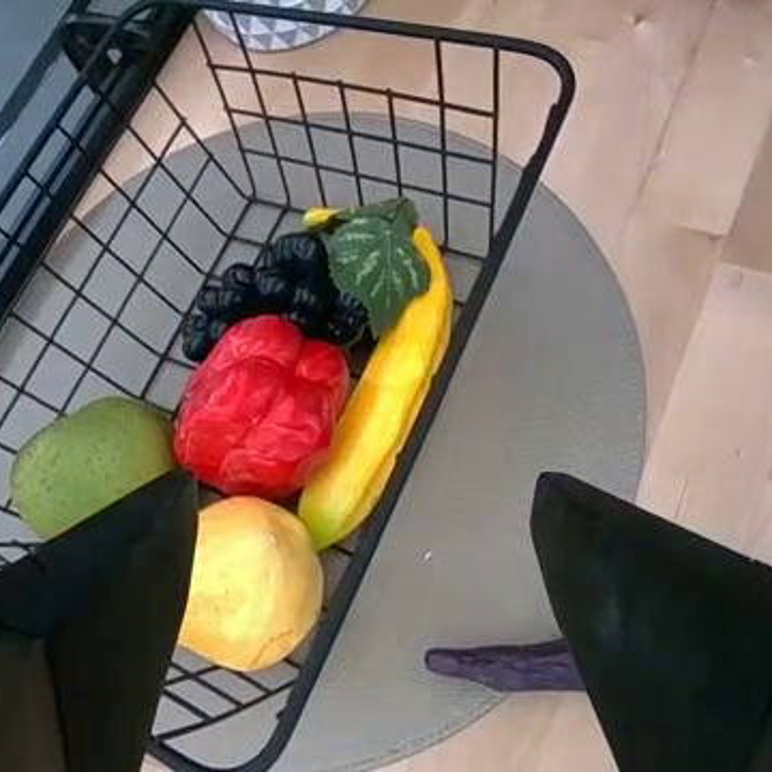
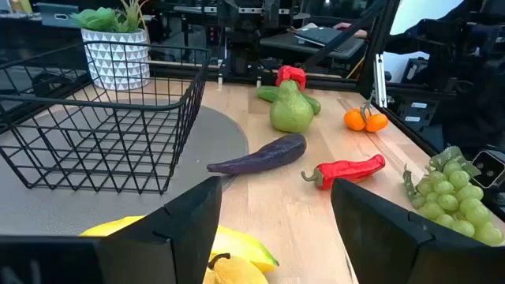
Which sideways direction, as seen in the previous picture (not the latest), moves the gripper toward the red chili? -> left
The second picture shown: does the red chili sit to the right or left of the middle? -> right
